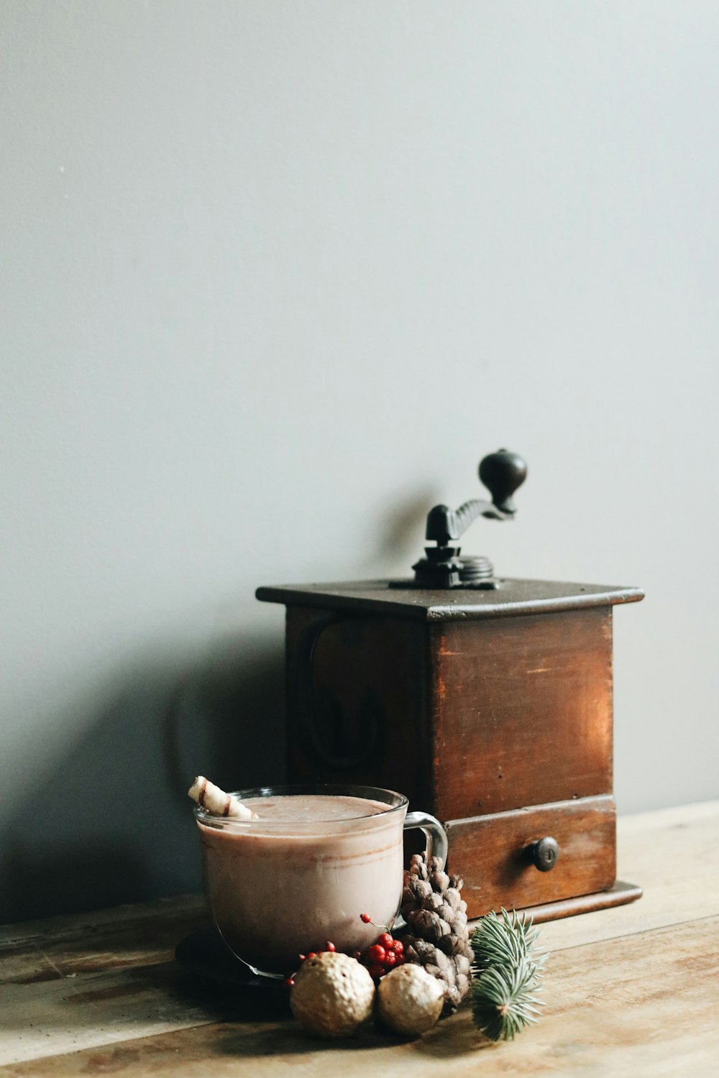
What's the end-to-end length of the pine cone at 436,927 (cm)? No need to be exact. Format: JSON Answer: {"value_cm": 7}
Measured side to side, is the walnut at 332,994 larger than 2 centimetres? Format: JSON Answer: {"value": true}
Verify: width of the pine cone at 436,927 > 4 centimetres? Format: JSON Answer: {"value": false}
How wide does the hand have to open to take the spruce sprig at 505,974 (cm)? No need to be exact. Format: JSON Answer: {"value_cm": 3}
